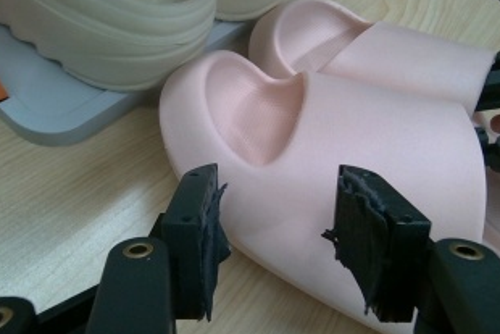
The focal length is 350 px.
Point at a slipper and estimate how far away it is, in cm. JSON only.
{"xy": [265, 126], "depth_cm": 15.4}
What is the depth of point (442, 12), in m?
0.38
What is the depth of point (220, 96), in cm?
16.8
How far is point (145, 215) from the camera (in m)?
0.17
